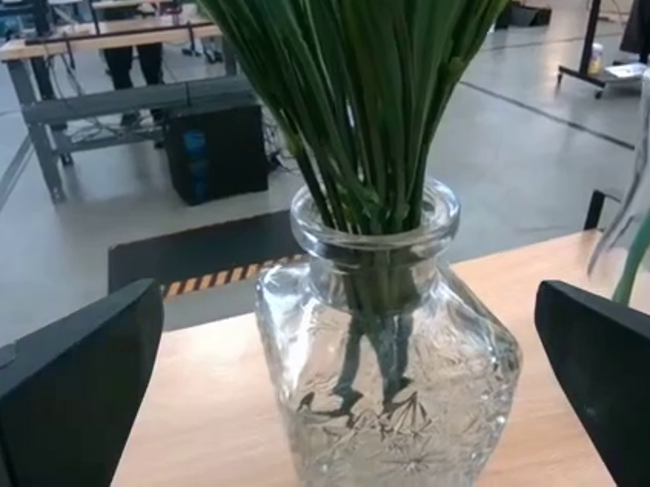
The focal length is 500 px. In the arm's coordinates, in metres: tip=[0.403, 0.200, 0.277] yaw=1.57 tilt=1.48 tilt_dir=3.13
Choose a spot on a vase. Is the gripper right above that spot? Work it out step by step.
Vase: at (392, 357)
Where the gripper would land: (341, 413)
Gap right in the image ≈ 0.013 m
Gap up in the image ≈ 0.010 m
Image right, in the arm's axes = (cos(yaw), sin(yaw)) = (cos(1.57), sin(1.57)) = (0.001, 1.000)
Image up, in the arm's axes = (-sin(yaw), cos(yaw)) = (-1.000, 0.001)
Move = gap right × image right + gap up × image up = 0.013 × (0.001, 1.000) + 0.010 × (-1.000, 0.001) = (-0.010, 0.013) m
Target = tip + move = (0.403, 0.200) + (-0.010, 0.013) = (0.393, 0.213) m
Length of the move = √((-0.010)² + 0.013²) = 0.016 m
Lined up (within 0.02 m)? 0.016 < 0.02, so yes
